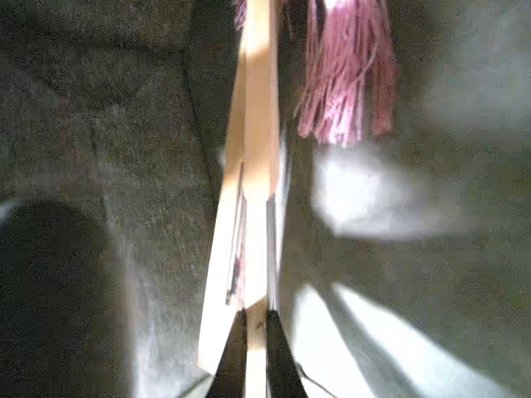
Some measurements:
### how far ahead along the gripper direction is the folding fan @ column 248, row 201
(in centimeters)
0.6 centimeters

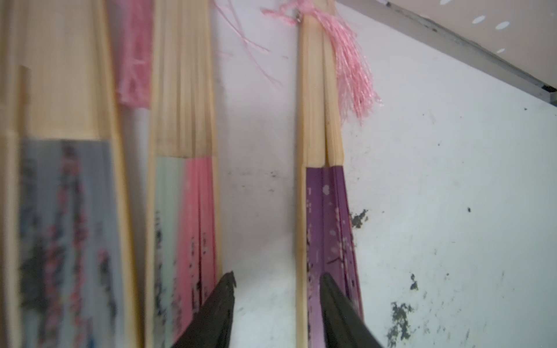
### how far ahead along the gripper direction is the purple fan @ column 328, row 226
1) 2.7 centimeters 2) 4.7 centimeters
1

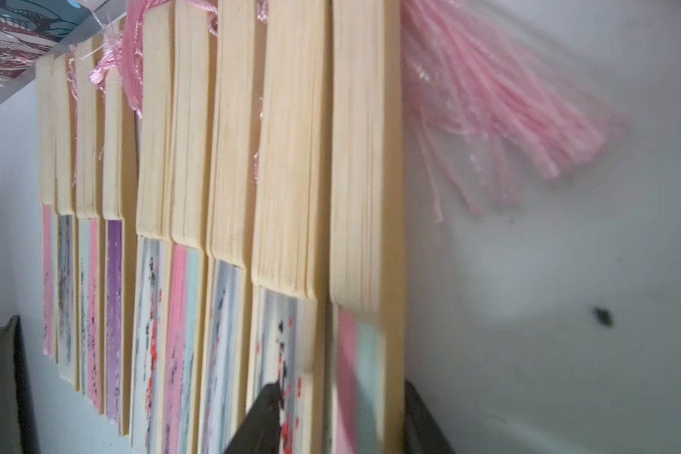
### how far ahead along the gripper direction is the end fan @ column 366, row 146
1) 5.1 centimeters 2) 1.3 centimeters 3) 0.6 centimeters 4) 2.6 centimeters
4

